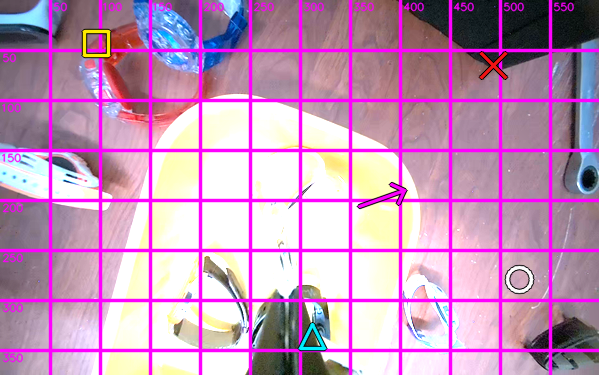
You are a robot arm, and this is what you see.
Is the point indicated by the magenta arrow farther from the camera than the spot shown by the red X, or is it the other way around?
the spot shown by the red X
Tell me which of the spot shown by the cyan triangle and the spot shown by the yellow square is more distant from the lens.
the spot shown by the yellow square
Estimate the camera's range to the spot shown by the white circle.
9.7 in
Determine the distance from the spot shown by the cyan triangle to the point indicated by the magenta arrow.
4.5 in
